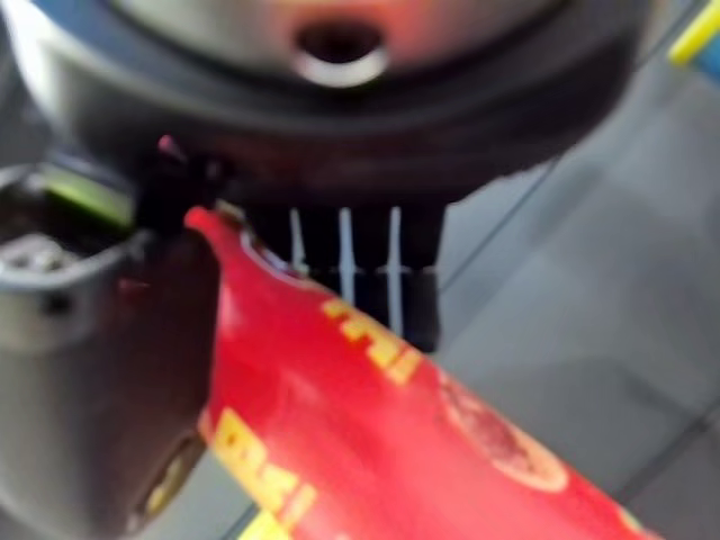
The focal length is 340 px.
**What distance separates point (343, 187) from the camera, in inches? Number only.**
2.7

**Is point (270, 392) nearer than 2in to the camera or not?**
No

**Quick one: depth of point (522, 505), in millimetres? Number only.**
68

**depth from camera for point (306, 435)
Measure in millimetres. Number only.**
77

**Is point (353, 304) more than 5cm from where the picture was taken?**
Yes

